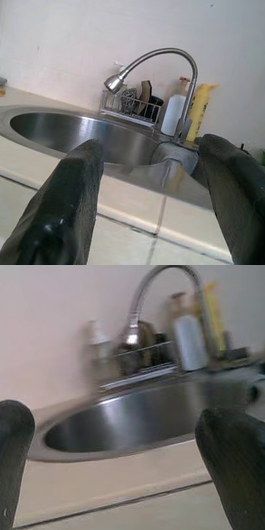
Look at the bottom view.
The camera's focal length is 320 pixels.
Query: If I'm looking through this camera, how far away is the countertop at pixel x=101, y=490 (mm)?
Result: Estimated at 280 mm.
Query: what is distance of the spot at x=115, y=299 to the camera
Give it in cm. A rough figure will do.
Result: Maybe 81 cm.
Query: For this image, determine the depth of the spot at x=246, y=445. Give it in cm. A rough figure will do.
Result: It's 8 cm away.
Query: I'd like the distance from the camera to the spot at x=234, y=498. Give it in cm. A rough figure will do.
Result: 9 cm or so.
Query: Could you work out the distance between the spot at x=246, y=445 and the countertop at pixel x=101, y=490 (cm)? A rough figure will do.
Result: Somewhere around 22 cm.
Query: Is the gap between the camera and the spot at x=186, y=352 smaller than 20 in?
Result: No
